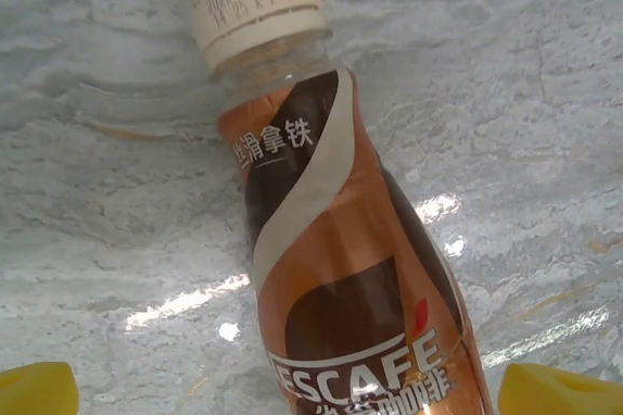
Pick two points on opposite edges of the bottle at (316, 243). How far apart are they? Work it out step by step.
Physical size ≈ 4.3 cm
Endpoints: (252, 263), (414, 213)
Size in the image = √((414 - 252)² + (263 - 213)²) = 170 px
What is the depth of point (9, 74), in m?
0.114
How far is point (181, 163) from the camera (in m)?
0.129
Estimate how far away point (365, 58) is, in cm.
13.0
